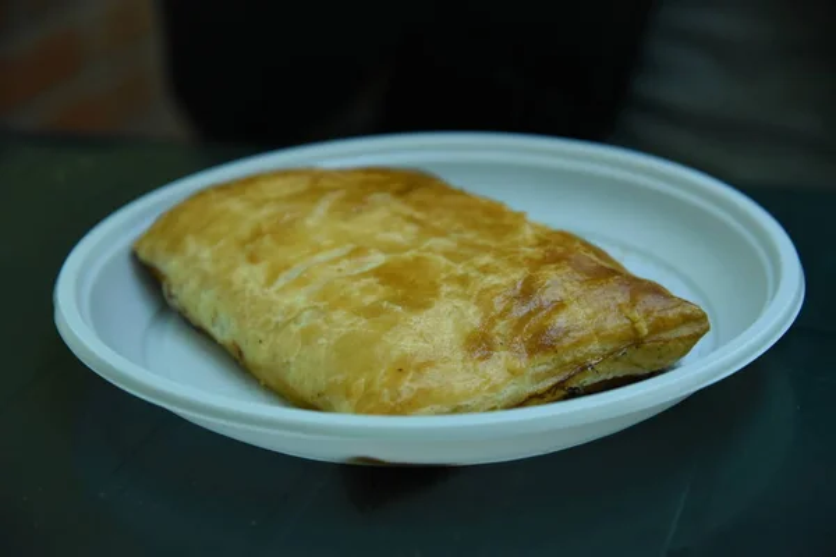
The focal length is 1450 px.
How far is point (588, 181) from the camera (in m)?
0.471
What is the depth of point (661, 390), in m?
0.327
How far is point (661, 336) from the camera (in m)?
0.364
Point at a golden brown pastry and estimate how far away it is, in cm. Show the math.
Position in the image: (407, 294)
Edge pixels: (135, 248), (695, 340)
Apparent size = √((695 − 135)² + (340 − 248)²) = 568 px
Actual size ≈ 14.8 cm
Distance from the camera = focal length × actual size ÷ apparent size = 1450 × 14.8 ÷ 568 = 37.8 cm
